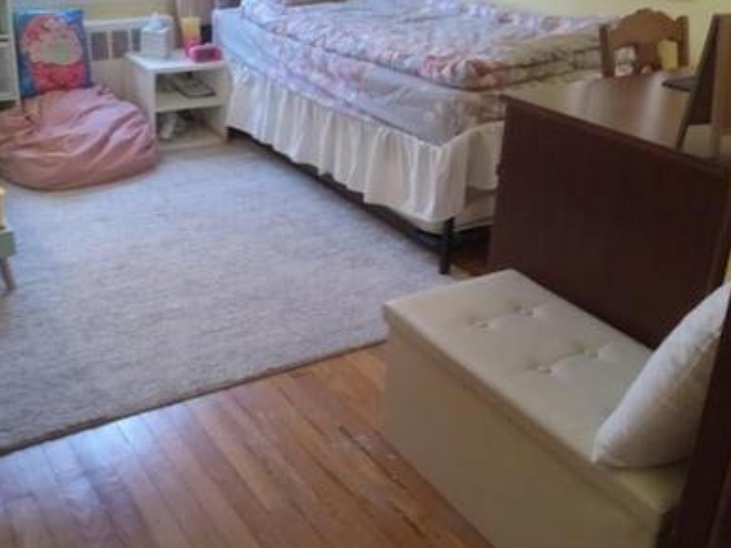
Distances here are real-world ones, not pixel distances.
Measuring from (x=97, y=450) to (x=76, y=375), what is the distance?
336 millimetres

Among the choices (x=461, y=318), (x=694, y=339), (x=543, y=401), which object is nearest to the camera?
(x=694, y=339)

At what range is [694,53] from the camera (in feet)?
10.2

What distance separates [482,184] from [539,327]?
3.58ft

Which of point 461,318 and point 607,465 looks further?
point 461,318

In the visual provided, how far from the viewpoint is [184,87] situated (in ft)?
13.8

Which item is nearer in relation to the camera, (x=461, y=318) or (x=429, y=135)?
(x=461, y=318)

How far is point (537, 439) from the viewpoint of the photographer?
4.97 feet

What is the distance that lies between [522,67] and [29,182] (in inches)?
85.1

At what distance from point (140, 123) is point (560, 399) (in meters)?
2.88

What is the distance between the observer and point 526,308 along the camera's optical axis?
6.11 feet

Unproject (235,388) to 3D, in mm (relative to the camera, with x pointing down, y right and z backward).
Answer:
(307, -352, -2225)

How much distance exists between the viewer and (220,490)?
6.11 ft

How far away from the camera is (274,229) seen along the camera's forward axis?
318cm

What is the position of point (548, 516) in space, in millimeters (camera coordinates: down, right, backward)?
(457, 347, -1549)

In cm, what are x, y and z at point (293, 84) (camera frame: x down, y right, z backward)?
(-84, -31, -353)

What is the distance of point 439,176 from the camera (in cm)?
274

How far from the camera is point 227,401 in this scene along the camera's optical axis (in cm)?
217

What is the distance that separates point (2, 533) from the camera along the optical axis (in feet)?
5.69

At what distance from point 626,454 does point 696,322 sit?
0.83 feet

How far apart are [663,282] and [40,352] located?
169cm

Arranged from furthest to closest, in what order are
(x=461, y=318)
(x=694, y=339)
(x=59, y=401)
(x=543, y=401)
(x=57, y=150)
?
(x=57, y=150), (x=59, y=401), (x=461, y=318), (x=543, y=401), (x=694, y=339)
